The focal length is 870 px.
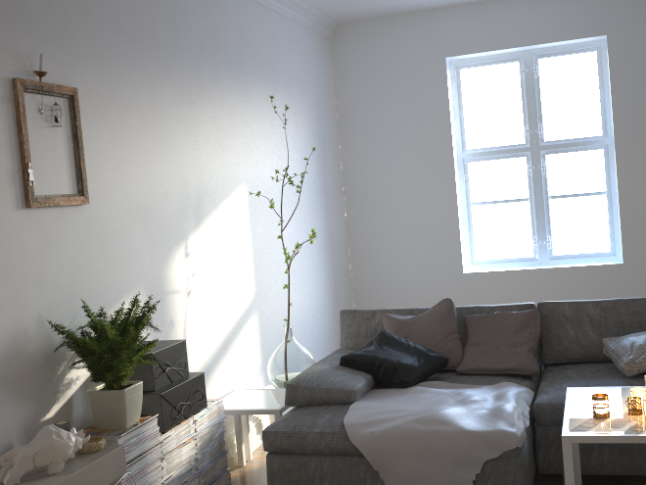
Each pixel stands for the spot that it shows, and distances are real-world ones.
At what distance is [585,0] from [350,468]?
4.44m

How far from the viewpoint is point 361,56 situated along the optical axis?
7067 mm

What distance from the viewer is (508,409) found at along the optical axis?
3574 millimetres

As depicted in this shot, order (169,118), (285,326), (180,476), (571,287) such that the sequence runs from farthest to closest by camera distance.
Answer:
1. (571,287)
2. (285,326)
3. (169,118)
4. (180,476)

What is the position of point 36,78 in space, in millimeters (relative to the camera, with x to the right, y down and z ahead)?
(-1078, -615, 3248)

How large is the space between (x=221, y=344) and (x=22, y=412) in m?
1.72

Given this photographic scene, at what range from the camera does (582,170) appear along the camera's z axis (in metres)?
6.88

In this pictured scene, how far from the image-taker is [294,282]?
587 centimetres

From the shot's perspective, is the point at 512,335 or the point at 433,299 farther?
the point at 433,299

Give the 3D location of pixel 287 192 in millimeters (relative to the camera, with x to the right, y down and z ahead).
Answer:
(-242, -337, 5864)

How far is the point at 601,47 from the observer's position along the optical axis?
6.73 m

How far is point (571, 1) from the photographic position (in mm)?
6571

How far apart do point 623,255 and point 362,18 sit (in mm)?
2739

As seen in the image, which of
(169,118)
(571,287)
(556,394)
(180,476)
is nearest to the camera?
(180,476)

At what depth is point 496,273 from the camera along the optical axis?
6.88 meters

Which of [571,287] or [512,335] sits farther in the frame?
[571,287]

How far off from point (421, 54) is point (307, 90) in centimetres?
107

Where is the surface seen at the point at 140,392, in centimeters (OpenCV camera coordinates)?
(-70, 58, 332)

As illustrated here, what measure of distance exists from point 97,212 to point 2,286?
0.69 m

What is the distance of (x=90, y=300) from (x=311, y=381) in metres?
1.11

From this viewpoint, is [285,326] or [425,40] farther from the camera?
[425,40]

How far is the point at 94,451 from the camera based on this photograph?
299cm

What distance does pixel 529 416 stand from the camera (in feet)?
12.0
